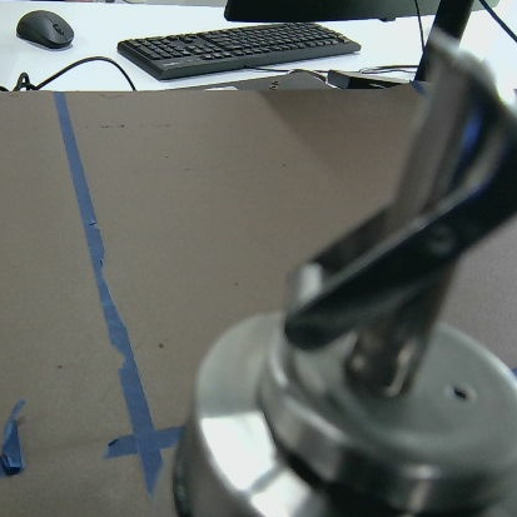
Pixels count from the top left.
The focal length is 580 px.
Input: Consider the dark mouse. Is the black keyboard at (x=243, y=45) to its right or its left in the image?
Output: right
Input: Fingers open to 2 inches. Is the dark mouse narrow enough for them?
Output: no
